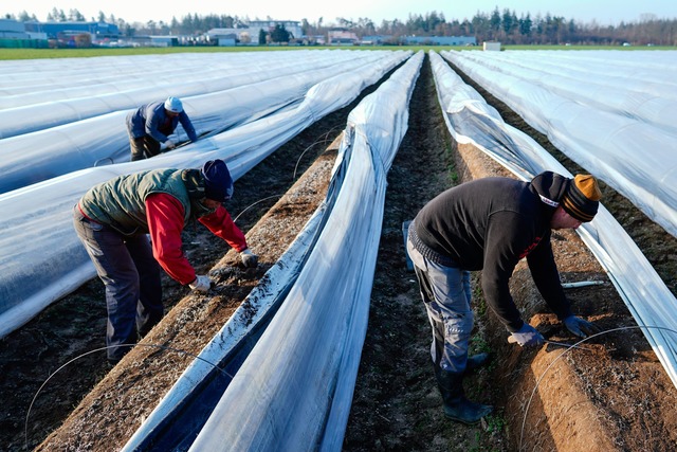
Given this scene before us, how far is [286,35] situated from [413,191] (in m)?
78.3

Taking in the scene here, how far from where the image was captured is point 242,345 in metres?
3.28

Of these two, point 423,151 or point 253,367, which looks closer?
point 253,367

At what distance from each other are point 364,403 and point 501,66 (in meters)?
25.1

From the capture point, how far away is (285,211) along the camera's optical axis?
20.5ft

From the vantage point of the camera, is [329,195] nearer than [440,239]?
No

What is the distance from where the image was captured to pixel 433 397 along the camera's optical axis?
3734 millimetres

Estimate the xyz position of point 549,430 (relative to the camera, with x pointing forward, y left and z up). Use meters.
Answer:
(2.94, -1.25, -1.20)

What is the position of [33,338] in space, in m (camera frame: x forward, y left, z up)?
(4.51, 2.76, -1.01)

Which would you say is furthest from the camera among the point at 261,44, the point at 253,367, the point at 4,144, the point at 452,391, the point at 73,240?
the point at 261,44

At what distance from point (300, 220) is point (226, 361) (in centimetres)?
283

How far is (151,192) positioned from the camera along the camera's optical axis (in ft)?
11.4

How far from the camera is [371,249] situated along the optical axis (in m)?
5.23

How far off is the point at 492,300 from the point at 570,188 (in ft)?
2.35

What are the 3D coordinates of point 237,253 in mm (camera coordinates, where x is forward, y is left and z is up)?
(5031, 1019, -277)

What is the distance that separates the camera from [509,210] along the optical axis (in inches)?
99.7

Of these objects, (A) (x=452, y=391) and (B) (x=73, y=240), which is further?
(B) (x=73, y=240)

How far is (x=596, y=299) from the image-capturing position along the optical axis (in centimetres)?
375

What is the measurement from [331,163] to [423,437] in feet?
17.7

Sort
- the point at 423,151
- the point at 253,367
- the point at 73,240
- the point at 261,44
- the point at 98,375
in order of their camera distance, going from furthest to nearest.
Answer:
the point at 261,44 > the point at 423,151 > the point at 73,240 > the point at 98,375 > the point at 253,367

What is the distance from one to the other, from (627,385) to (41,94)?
12.8 metres

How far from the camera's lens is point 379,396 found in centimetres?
377

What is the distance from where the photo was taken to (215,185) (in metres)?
3.51
